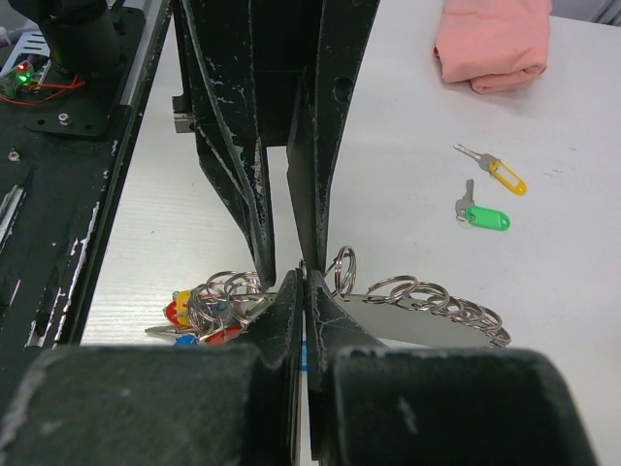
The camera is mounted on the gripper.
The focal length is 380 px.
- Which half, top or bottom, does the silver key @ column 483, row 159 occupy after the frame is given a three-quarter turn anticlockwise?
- Bottom.
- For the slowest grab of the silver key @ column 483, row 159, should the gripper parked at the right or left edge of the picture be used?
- Left.
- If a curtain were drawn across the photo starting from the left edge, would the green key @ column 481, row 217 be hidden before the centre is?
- No.
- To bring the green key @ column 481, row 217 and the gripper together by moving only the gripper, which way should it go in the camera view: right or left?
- Right.
